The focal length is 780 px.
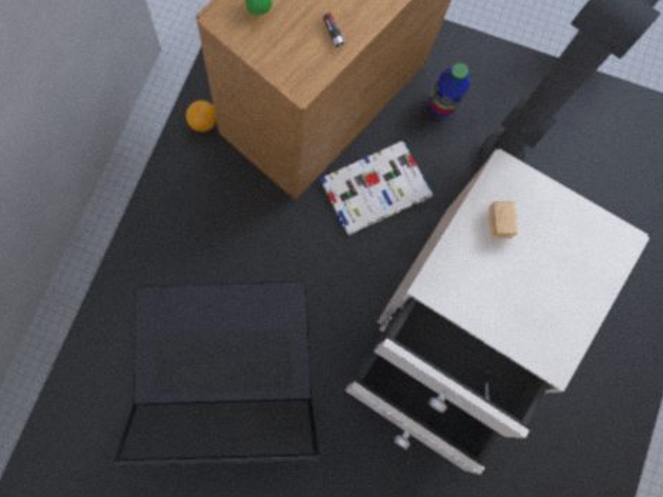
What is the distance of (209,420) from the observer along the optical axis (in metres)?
1.372

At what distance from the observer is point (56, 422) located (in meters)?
1.427

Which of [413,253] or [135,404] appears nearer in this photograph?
[135,404]

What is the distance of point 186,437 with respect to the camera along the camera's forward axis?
51.74 inches

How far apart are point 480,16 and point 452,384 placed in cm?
163.1

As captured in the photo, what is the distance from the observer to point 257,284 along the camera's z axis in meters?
1.497

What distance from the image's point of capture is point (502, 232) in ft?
3.801

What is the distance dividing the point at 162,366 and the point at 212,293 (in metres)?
0.166

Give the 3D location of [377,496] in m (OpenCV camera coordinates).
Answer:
(0.080, 0.445, 1.443)

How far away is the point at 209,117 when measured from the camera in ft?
4.995

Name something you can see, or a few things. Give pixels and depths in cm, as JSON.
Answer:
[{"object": "ball", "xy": [259, 2], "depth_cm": 108.8}, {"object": "bottle", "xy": [449, 90], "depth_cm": 149.9}, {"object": "book", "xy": [376, 187], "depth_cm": 155.2}]

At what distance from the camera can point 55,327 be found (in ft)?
7.114

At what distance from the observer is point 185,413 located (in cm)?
139.7

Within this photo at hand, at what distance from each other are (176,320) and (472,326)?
58.7cm

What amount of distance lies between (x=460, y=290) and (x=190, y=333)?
1.813 feet

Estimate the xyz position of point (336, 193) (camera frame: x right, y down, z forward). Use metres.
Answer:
(0.009, -0.109, 1.544)
